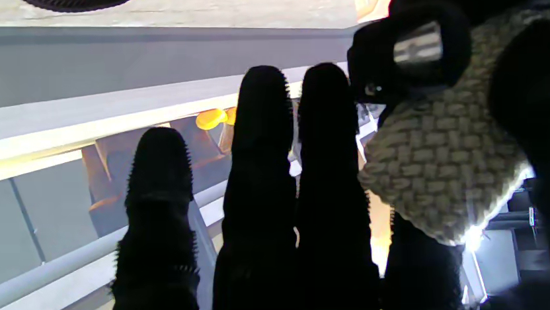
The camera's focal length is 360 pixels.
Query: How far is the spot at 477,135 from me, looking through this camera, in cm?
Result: 8.2 cm
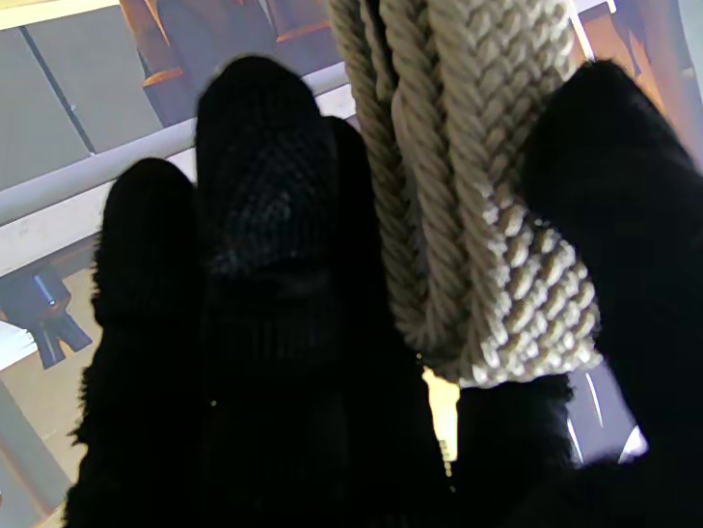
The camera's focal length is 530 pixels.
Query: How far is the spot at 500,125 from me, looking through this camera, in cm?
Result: 8.3 cm
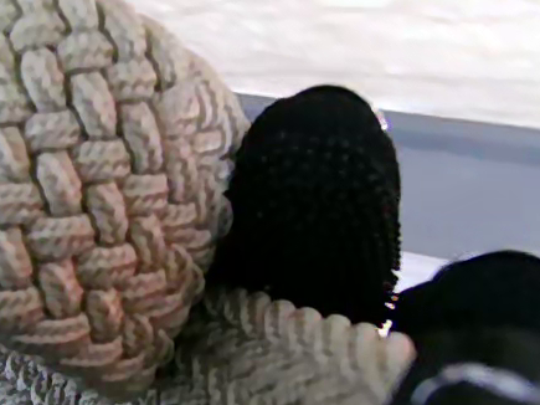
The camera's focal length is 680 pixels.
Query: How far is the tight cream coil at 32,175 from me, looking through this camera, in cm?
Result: 7.9 cm
